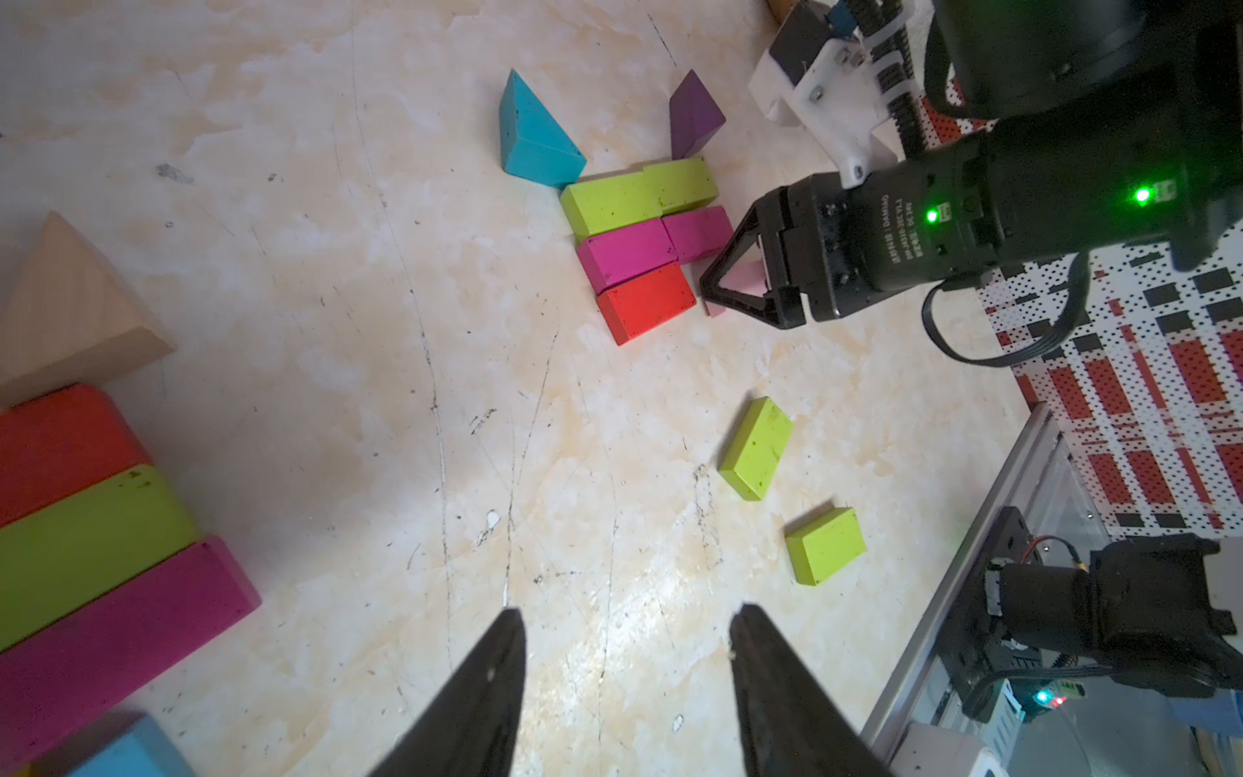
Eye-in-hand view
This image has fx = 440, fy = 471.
width of the teal wooden wedge located at (537, 134) in scene (centimeters)	3.5
the purple wooden wedge located at (695, 115) vs the teal wooden wedge located at (537, 134) nearer	teal wooden wedge
